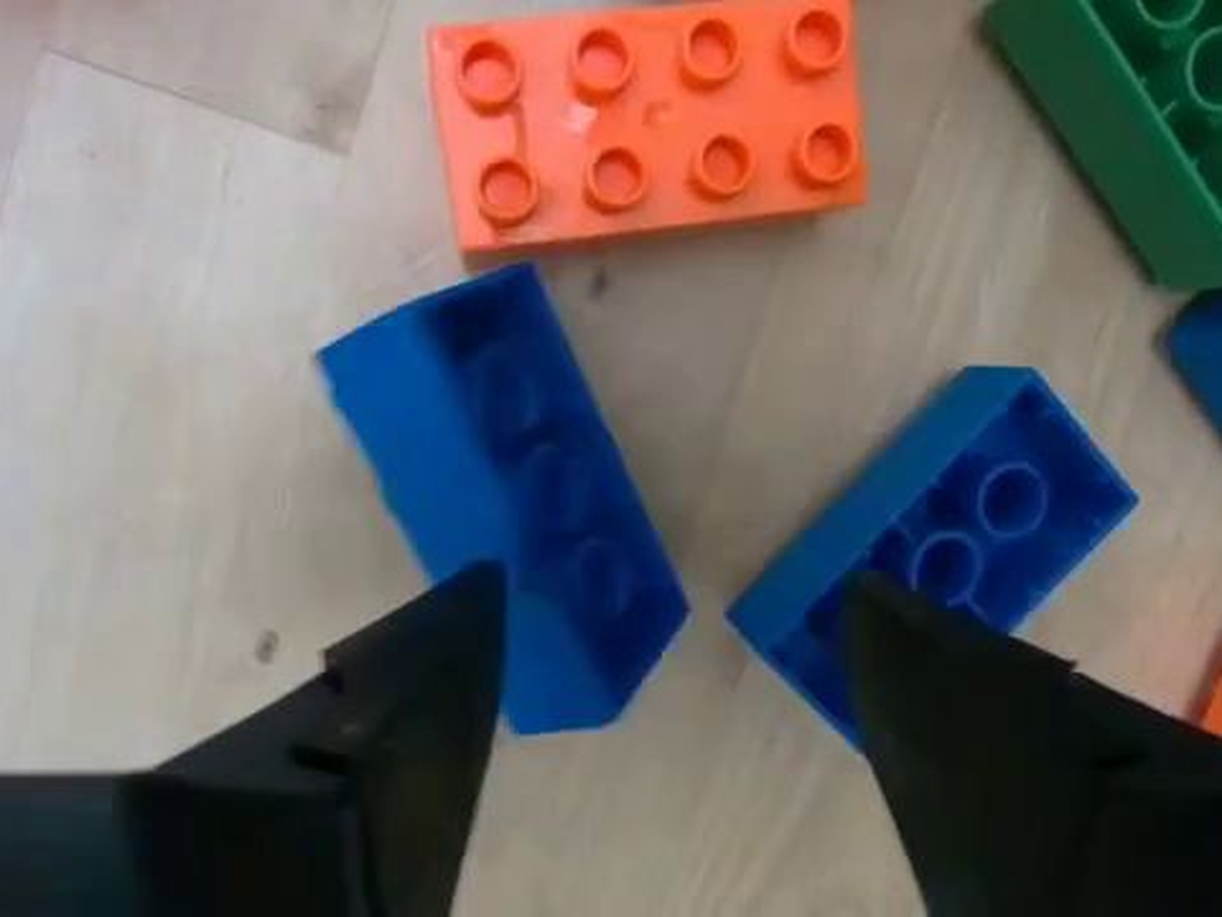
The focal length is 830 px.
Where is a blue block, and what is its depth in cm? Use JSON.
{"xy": [512, 497], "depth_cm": 10.7}
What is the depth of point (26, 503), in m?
0.13
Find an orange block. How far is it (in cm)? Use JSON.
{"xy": [647, 126], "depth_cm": 11.9}
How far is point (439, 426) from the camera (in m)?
0.10
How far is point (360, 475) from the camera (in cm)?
13.9
